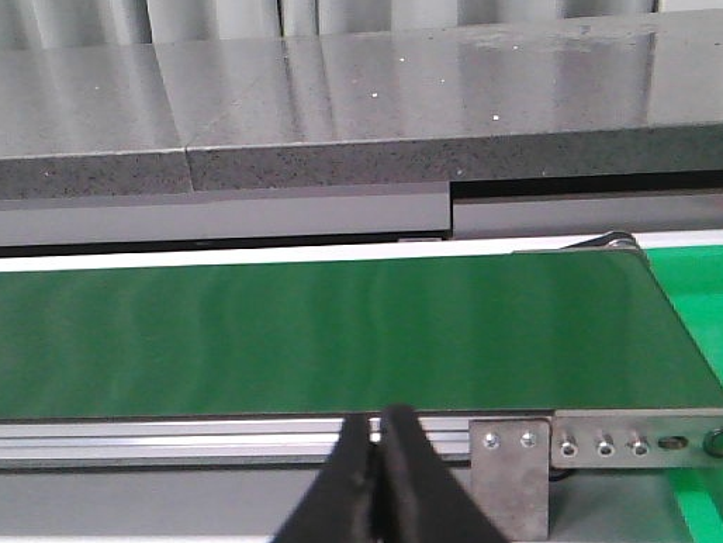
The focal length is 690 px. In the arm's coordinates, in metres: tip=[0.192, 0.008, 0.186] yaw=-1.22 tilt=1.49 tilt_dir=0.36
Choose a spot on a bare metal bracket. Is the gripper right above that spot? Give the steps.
Bare metal bracket: pixel (509, 448)
Going straight down, the gripper lands: below the picture
Offset right in the picture ≈ 0.048 m
Offset up in the picture ≈ 0.144 m
Picture right, in the arm's axes = (cos(yaw), sin(yaw)) = (cos(-1.22), sin(-1.22)) = (0.344, -0.939)
Picture up, in the arm's axes = (-sin(yaw), cos(yaw)) = (0.939, 0.344)
Move = offset right * picture right + offset up * picture up = 0.048 * (0.344, -0.939) + 0.144 * (0.939, 0.344) = (0.152, 0.004) m
Goal = tip + move = (0.192, 0.008) + (0.152, 0.004) = (0.344, 0.012) m
Distance to move = sqrt(0.152^2 + 0.004^2) = 0.152 m
Lined up (within 0.02 m)? 0.152 >= 0.02, so no
